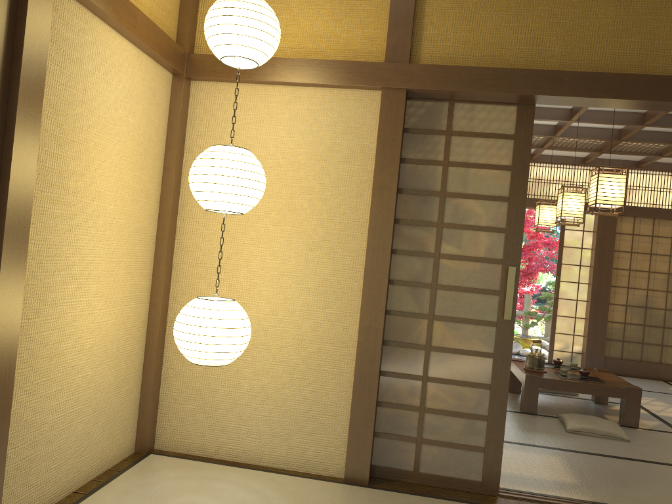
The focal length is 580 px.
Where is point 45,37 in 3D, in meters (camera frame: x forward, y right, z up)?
(2.24, -1.12, 0.83)

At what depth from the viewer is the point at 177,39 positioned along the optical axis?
135 inches

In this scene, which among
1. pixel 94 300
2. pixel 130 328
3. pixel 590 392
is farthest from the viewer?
pixel 590 392

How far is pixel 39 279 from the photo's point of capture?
242 cm

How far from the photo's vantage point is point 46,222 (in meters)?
2.43

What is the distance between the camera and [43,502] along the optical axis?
8.49 feet

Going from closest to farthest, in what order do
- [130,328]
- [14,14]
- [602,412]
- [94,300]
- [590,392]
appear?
[14,14] → [94,300] → [130,328] → [590,392] → [602,412]

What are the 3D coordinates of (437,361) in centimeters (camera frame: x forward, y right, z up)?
(338, 59, -64)

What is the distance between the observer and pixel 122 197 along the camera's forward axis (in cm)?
300

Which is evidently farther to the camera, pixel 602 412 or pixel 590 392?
pixel 602 412

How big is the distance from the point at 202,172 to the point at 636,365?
7.50 metres

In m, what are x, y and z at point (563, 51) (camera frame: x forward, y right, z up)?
(3.20, 1.25, 1.10)

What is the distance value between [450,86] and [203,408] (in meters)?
2.34

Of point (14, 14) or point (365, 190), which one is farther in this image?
point (365, 190)

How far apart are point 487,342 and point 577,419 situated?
83.6 inches

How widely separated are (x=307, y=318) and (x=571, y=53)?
208cm

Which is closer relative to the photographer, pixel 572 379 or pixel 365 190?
pixel 365 190

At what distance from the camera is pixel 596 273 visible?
813 cm

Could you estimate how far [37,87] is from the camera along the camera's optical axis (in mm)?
2218

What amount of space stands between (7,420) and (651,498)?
3.46m

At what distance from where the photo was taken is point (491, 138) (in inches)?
133

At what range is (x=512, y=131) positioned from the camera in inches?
132

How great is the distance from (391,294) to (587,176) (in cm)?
597
